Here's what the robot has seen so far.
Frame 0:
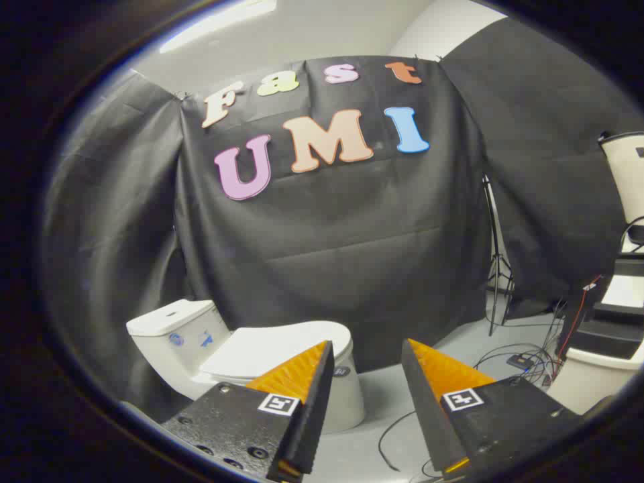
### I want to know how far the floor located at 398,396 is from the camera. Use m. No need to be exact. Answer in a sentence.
In camera coordinates, the floor located at 398,396 has a depth of 0.47 metres.

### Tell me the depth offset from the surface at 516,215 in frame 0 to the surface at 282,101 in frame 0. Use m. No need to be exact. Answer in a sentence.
Seen from the camera, the surface at 282,101 in frame 0 lies further off than the surface at 516,215 in frame 0 by about 0.19 metres.

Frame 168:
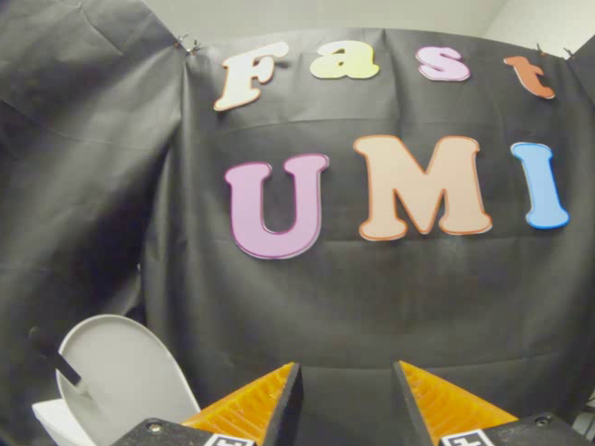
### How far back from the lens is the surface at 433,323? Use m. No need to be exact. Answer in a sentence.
The estimated depth of the surface at 433,323 from the camera is 0.56 metres.

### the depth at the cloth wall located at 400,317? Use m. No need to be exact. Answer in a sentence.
The cloth wall located at 400,317 has a depth from the camera of 0.59 metres.

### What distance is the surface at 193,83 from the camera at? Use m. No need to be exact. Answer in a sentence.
Relative to the camera, the surface at 193,83 sits at a depth of 1.04 metres.

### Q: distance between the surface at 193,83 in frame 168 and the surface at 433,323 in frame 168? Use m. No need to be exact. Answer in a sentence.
The Euclidean distance from the surface at 193,83 in frame 168 to the surface at 433,323 in frame 168 measures 1.28 metres.

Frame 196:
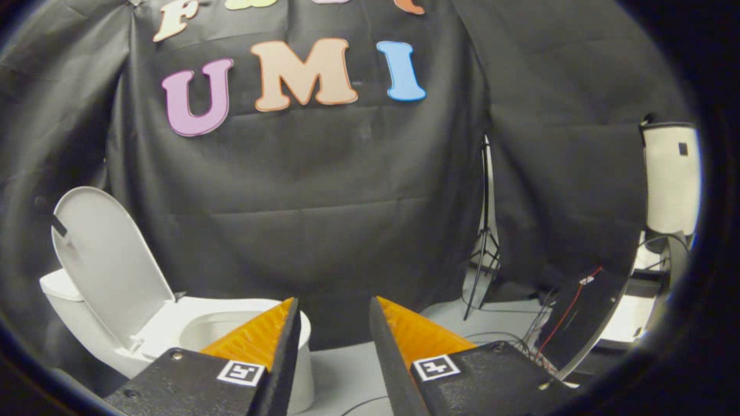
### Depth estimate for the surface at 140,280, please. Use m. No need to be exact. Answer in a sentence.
The surface at 140,280 is at a depth of 0.42 metres.

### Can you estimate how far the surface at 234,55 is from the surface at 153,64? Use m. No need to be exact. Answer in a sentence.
Going straight from the surface at 153,64 to the surface at 234,55 covers 0.38 metres.

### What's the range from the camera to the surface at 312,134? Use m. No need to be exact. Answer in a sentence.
In this image, the depth of the surface at 312,134 is roughly 0.72 metres.

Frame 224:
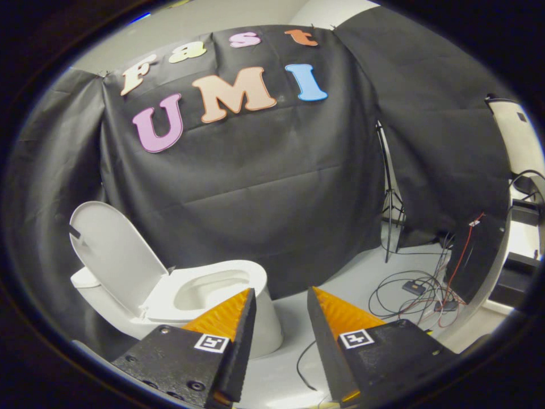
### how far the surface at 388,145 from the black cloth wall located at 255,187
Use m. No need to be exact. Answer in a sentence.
Measured in 3D, the distance from the surface at 388,145 to the black cloth wall located at 255,187 is 0.73 metres.

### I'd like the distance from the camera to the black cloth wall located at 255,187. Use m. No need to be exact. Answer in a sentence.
Relative to the camera, the black cloth wall located at 255,187 sits at a depth of 0.74 metres.

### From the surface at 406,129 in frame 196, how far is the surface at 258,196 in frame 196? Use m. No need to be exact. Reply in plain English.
Straight-line distance, the surface at 406,129 in frame 196 to the surface at 258,196 in frame 196: 0.54 metres.

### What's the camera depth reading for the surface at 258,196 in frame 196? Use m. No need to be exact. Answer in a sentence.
From the lens, the surface at 258,196 in frame 196 is about 0.69 metres away.

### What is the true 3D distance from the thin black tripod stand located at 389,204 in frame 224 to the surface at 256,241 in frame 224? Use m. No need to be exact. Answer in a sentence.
The distance separating the thin black tripod stand located at 389,204 in frame 224 and the surface at 256,241 in frame 224 is roughly 0.76 metres.

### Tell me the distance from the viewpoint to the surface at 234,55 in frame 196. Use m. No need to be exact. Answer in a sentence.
Measured from the camera, the surface at 234,55 in frame 196 is 0.61 metres away.

